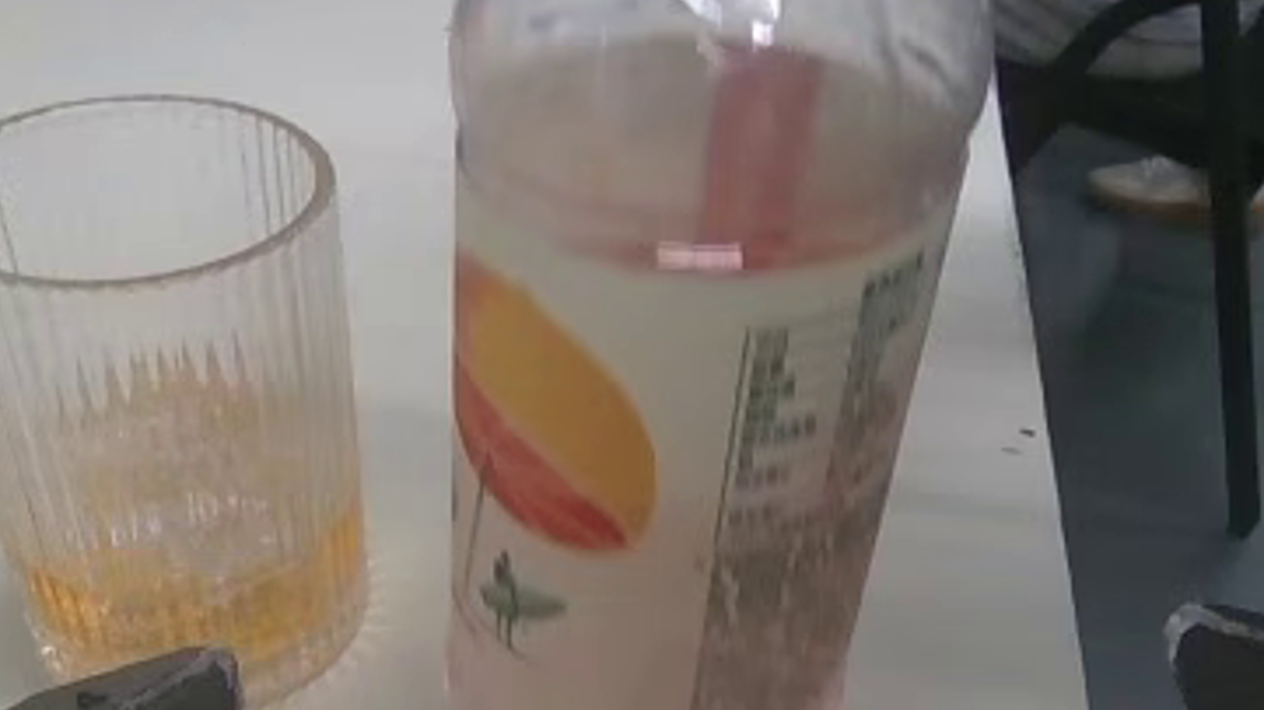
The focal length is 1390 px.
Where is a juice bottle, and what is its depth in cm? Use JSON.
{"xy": [716, 40], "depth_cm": 14.6}
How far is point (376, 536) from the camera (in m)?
0.298
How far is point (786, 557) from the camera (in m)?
0.182
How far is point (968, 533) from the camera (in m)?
0.305
